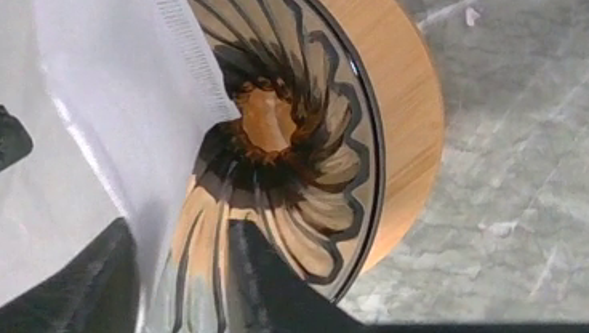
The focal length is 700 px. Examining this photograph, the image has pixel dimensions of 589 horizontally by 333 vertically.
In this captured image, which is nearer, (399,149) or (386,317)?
(399,149)

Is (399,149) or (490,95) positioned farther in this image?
(490,95)

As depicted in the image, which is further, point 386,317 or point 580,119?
point 386,317

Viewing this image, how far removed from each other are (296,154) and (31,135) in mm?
106

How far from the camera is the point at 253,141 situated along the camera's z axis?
0.242 meters

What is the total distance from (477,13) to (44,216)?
0.256m

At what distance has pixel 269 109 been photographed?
0.785 ft

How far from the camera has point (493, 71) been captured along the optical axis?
0.346m

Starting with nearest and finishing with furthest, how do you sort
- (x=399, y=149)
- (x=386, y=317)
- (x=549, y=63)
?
1. (x=399, y=149)
2. (x=549, y=63)
3. (x=386, y=317)

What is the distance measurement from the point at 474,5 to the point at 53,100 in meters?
0.256

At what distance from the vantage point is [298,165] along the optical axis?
9.07 inches

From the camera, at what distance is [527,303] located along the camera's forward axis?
35.8 cm

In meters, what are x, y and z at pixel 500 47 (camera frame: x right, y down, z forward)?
(0.097, -0.057, 0.344)

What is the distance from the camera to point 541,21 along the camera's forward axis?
337 mm

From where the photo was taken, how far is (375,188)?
0.161 m

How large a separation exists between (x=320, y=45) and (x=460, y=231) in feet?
0.714

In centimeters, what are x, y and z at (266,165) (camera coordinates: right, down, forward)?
(-1.0, 0.0, 24.0)

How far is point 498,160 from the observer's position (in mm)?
352

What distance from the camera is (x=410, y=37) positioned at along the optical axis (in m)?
0.217

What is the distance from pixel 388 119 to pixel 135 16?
3.84 inches

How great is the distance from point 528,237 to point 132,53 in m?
0.259

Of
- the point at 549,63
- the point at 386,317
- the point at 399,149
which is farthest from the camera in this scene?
the point at 386,317

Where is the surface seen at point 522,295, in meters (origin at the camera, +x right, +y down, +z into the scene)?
(0.110, 0.063, 0.358)
